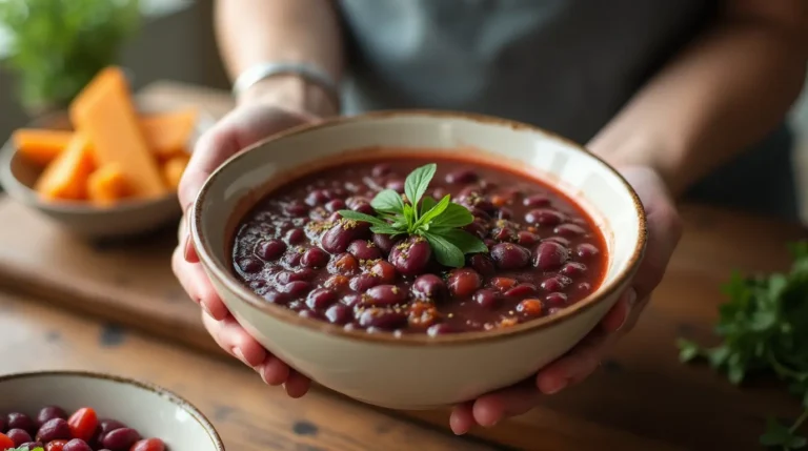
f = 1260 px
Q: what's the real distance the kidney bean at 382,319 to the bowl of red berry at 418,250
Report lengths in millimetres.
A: 45 millimeters
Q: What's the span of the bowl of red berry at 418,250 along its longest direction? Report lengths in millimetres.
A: 206 millimeters
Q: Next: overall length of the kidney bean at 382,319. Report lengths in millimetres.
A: 20 millimeters
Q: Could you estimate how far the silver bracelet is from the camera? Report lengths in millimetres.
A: 792 millimeters
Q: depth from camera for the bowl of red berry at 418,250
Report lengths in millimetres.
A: 567 millimeters
